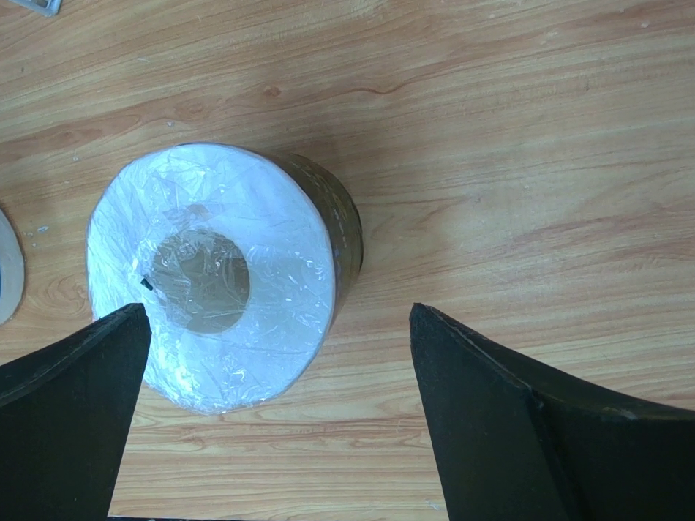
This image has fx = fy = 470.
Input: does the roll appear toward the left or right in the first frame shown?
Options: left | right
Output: left
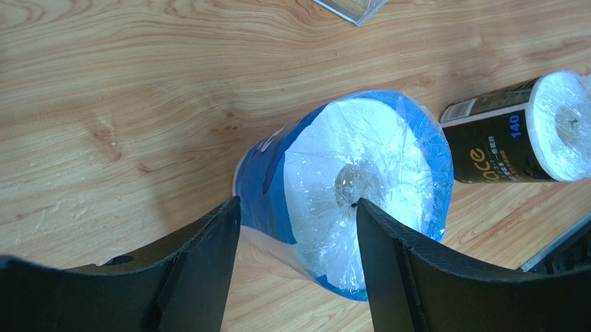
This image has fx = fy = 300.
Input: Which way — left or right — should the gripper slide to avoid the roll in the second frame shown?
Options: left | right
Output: left
